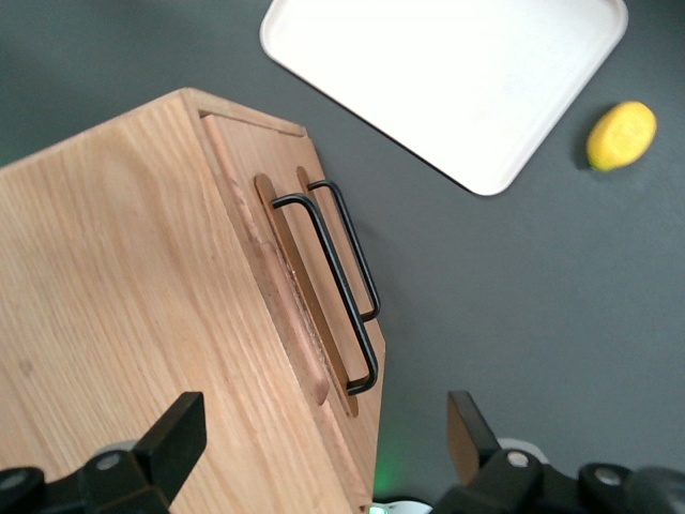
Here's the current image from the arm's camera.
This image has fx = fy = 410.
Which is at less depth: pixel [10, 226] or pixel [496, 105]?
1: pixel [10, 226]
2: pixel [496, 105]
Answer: 1
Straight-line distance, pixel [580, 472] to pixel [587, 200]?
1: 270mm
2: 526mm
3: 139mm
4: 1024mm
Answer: 2
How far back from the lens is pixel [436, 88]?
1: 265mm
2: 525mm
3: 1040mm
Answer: 2
